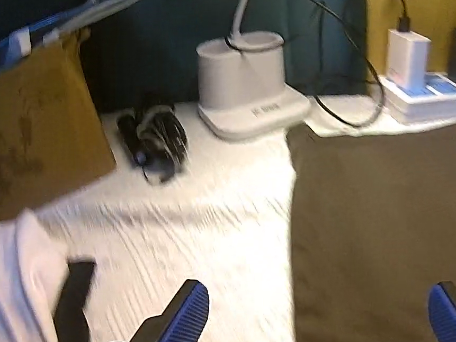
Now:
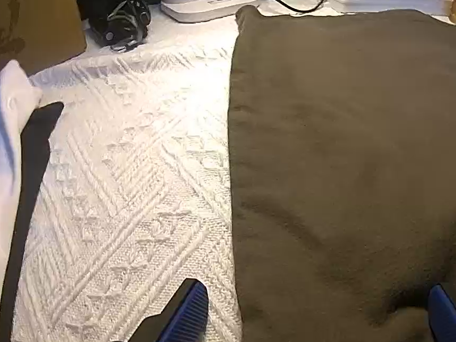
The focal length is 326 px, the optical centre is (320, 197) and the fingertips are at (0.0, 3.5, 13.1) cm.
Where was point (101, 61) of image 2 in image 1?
[134, 205]
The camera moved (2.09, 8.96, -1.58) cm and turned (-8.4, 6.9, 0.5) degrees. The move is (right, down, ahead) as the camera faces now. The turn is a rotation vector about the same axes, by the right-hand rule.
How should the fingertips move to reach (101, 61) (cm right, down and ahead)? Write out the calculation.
In image 1: (134, 205)
Lens distortion: too large to triangulate
Depth ~ 20.6 cm
Right of the camera ~ -18.0 cm
Down from the camera ~ -11.3 cm
From the fingertips = (right, down, depth) - fingertips = (-18.0, -11.3, 20.6) - (0.0, 3.5, 13.1) = (-18.0, -14.8, 7.5) cm
If I closed now, would that point be between the fingertips? no
